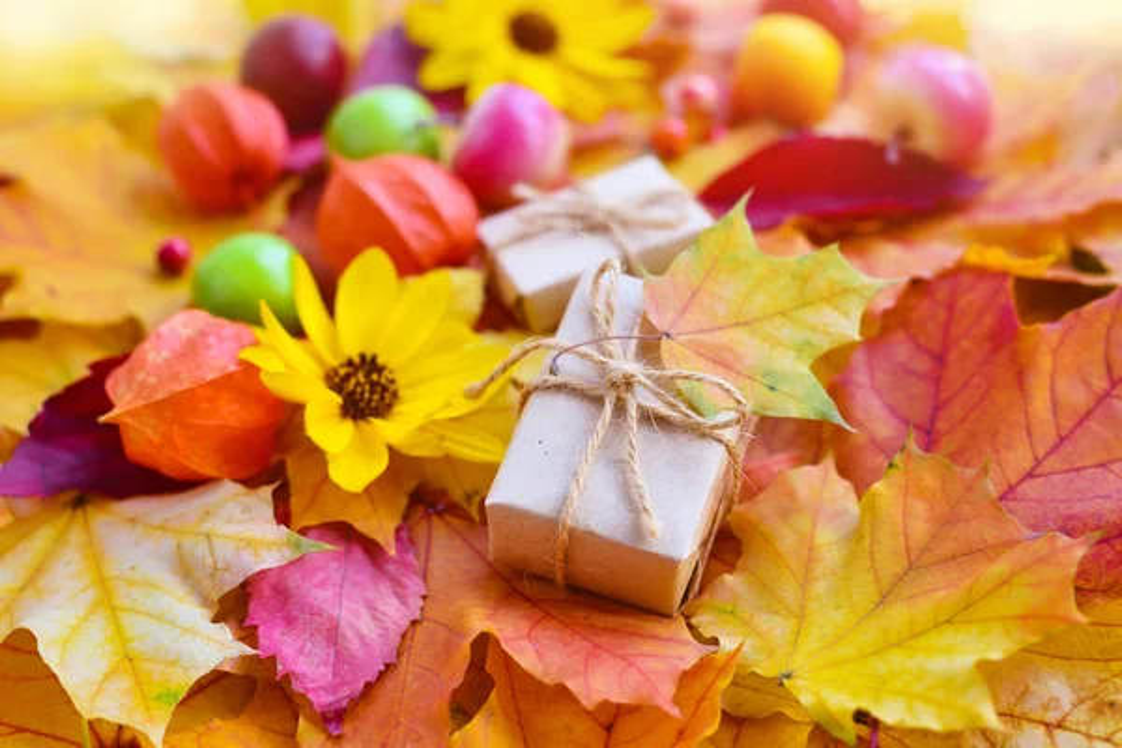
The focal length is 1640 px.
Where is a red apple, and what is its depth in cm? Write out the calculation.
Location: (511, 144)
Opposite edges: (472, 193), (546, 101)
Span in pixels = √((546 - 472)² + (193 - 101)²) = 118 px
Physical span ≈ 3.0 cm
Depth = focal length · physical span / span in pixels = 1640 · 3.0 / 118 = 41.7 cm
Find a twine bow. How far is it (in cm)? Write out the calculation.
Location: (625, 399)
Opposite edges: (595, 275), (655, 533)
Span in pixels = √((655 - 595)² + (533 - 275)²) = 265 px
Physical span ≈ 5.4 cm
Depth = focal length · physical span / span in pixels = 1640 · 5.4 / 265 = 33.4 cm
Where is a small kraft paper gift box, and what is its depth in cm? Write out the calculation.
Location: (614, 459)
Opposite edges: (606, 264), (621, 601)
Span in pixels = √((621 - 606)² + (601 - 264)²) = 337 px
Physical span ≈ 6.8 cm
Depth = focal length · physical span / span in pixels = 1640 · 6.8 / 337 = 33.1 cm
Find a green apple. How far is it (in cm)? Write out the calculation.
Location: (384, 124)
Opposite edges: (328, 128), (434, 122)
Span in pixels = √((434 - 328)² + (128 - 122)²) = 106 px
Physical span ≈ 2.8 cm
Depth = focal length · physical span / span in pixels = 1640 · 2.8 / 106 = 43.3 cm
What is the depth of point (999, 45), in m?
0.506
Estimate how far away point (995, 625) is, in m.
0.309
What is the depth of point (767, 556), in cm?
34.0
